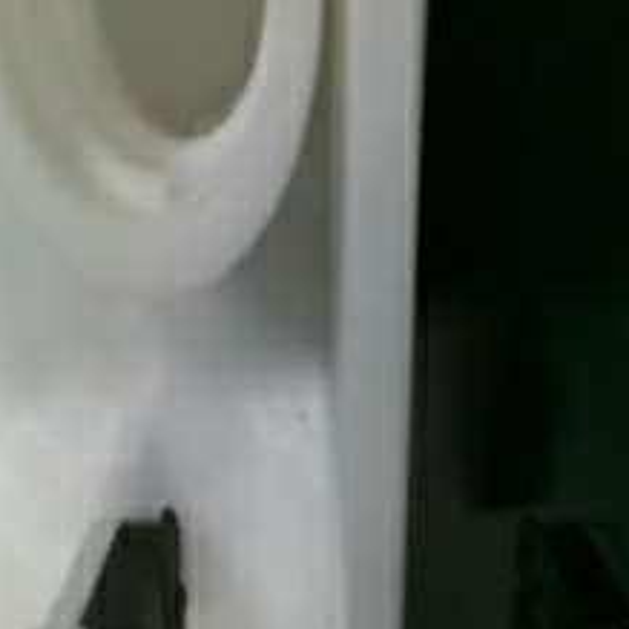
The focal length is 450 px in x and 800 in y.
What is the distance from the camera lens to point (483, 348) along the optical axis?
8.7cm

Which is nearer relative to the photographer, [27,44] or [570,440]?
[27,44]

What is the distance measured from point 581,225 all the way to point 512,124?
0.018m

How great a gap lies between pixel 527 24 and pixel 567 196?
0.76 inches

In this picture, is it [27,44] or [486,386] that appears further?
[486,386]

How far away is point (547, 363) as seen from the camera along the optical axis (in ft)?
0.289

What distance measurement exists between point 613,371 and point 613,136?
2.7 centimetres

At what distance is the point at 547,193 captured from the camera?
0.263 ft

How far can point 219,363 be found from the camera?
0.087m

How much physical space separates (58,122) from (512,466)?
0.090m

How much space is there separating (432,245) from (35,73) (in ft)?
0.216

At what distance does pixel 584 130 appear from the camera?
7.8 cm

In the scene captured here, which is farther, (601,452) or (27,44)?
(601,452)

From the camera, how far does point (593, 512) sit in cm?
9.7

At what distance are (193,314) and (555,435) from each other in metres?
0.073

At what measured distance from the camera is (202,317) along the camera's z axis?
0.085m

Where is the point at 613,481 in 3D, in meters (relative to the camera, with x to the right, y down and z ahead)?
(0.063, 0.020, 0.095)

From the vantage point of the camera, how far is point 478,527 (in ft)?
0.316

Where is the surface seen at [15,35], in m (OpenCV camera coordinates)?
(-0.044, -0.023, 0.067)

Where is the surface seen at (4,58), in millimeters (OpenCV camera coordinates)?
(-45, -21, 66)

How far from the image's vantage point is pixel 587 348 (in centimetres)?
8.8
